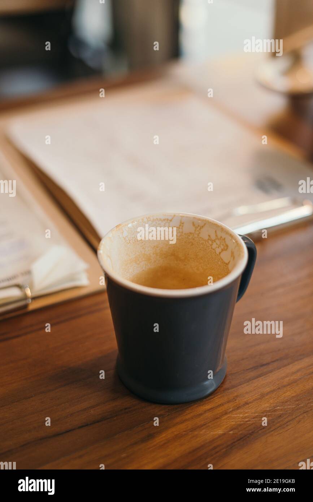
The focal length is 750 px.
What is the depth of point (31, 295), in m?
0.537
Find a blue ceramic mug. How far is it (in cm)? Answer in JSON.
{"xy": [173, 316], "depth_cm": 41.8}
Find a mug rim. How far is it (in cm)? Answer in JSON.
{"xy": [185, 291], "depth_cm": 40.9}
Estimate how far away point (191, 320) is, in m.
0.421
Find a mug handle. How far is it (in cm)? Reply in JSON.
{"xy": [248, 266], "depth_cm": 45.6}
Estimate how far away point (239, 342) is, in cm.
50.5
